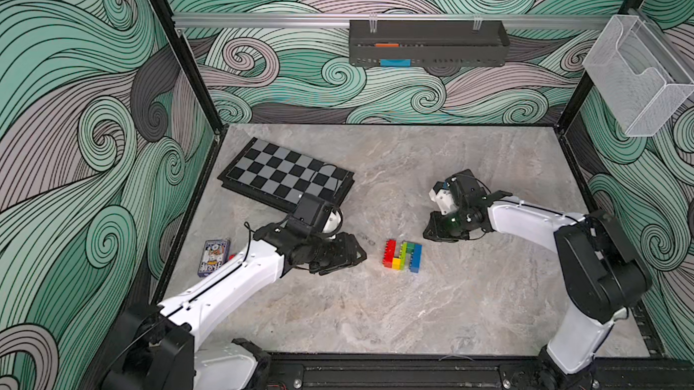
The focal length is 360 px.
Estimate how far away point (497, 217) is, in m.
0.669
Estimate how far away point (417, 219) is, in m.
1.005
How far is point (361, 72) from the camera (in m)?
1.126
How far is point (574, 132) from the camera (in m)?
1.217
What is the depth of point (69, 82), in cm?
67.0
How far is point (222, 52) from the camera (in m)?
1.068
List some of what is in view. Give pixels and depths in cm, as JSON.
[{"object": "black base rail", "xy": [304, 382], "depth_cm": 75.2}, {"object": "black grey chessboard", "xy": [272, 173], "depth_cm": 106.4}]
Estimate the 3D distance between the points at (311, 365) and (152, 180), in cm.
59.3
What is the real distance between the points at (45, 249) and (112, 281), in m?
0.194
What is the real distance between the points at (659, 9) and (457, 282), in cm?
80.8
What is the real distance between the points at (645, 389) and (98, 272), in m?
1.144
